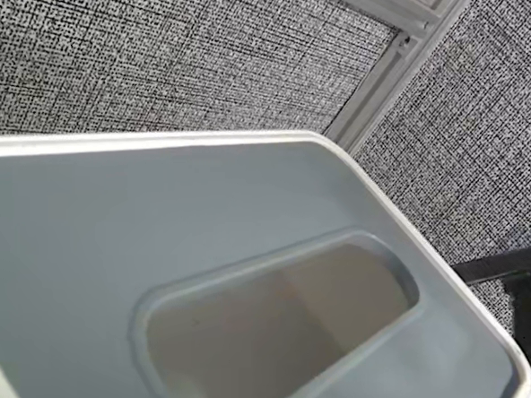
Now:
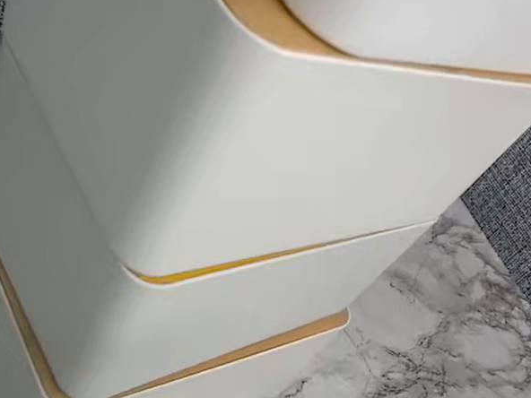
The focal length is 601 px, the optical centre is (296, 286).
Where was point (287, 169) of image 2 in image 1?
out of view
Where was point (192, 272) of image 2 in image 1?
out of view
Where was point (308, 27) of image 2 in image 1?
out of view
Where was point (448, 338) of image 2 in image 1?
out of view
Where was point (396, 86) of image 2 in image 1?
out of view
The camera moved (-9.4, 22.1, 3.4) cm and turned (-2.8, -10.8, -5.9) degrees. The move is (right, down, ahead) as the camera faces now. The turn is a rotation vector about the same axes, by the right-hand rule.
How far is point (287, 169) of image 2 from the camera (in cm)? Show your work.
Same point in image 1: out of view, so can't triangulate
Depth by eye: about 19.5 cm
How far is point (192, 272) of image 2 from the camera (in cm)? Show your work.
Same point in image 1: out of view, so can't triangulate
Depth by eye: about 22.0 cm
